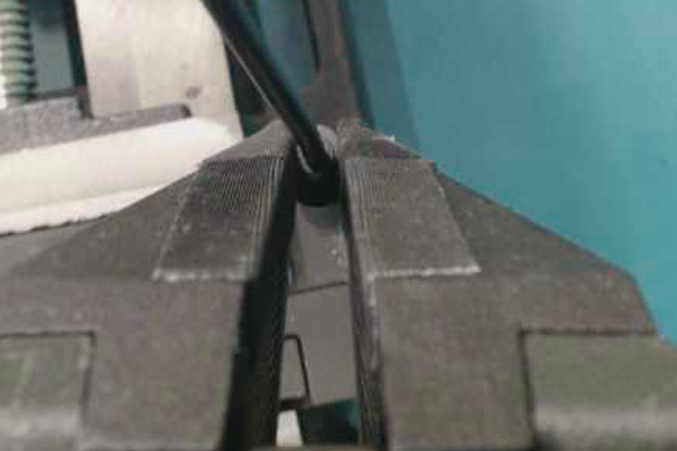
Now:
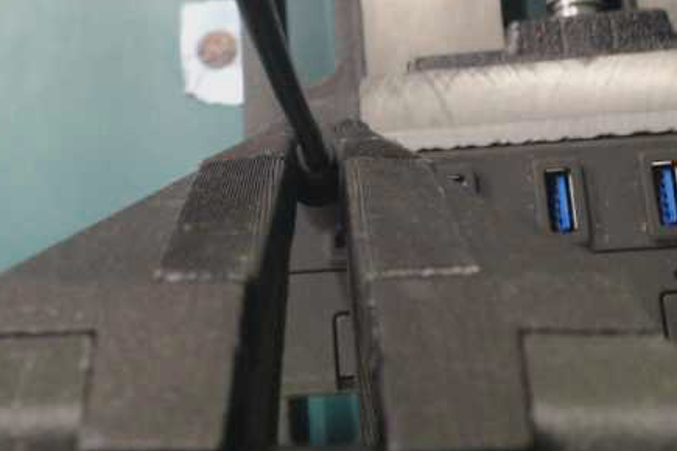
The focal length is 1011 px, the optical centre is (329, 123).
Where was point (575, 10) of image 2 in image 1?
[4, 102]
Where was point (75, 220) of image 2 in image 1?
out of view
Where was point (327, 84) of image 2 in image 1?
out of view
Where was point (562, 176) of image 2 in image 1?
out of view
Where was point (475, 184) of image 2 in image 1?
out of view
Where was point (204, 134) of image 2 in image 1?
out of view
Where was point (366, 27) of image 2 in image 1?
out of view
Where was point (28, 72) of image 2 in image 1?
out of view
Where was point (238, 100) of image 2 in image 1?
out of view
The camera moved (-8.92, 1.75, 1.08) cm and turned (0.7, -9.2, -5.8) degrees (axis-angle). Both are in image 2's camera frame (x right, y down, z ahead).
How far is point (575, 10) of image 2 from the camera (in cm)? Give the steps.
Match in image 1: (4, 102)
Lens distortion: small
With the camera's turn undone = (4, 102) rotated by (-0.7, 9.2, 5.8) degrees = (179, 91)
Shift in x = 179 - 575 = -396 px
Pixels from centre = 179 - 329 = -150 px
Depth = (focal length × move right - pixels from centre × move ahead) / shift = (1011 × (-8.92) - (-150) × 1.08) / (-396) = (-9018.12 - (-162)) / (-396) = -8856.12 / (-396) = 22.4 cm
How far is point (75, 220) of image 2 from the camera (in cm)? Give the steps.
Match in image 1: out of view, so can't triangulate
Depth by eye ≈ 26.2 cm
